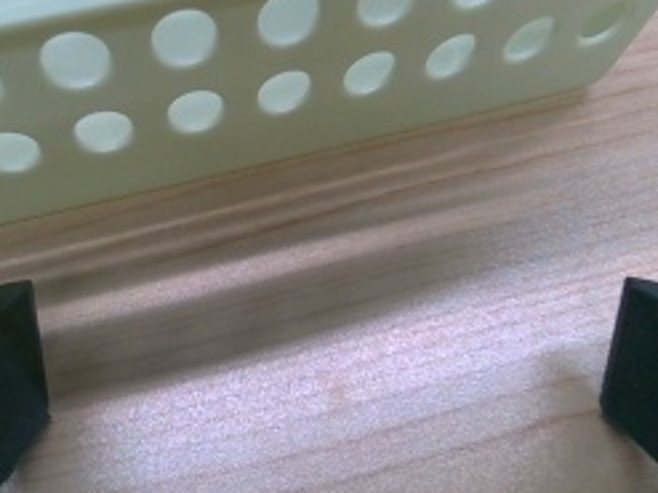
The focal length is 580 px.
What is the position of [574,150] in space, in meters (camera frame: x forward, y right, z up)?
(0.135, 0.053, 0.021)

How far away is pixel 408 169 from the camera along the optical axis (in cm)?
12.9

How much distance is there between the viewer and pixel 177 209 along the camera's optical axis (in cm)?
11.9

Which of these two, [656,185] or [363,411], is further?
[656,185]

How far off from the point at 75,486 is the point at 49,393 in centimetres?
1.7

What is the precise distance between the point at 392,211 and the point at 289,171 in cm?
2.4

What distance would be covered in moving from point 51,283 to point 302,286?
0.050m

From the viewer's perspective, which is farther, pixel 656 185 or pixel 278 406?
pixel 656 185

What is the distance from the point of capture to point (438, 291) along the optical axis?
0.382 feet

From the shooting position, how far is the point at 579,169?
13.3 centimetres

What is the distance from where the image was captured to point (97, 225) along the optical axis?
0.377 feet

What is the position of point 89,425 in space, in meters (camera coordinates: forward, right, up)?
(0.098, -0.043, -0.032)

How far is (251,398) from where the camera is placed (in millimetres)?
103

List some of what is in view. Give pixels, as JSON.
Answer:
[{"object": "basket", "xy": [94, 94]}]

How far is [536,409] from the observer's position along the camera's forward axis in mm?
108

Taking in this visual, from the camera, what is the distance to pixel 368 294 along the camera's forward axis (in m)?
0.115

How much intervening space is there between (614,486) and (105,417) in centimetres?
8.9
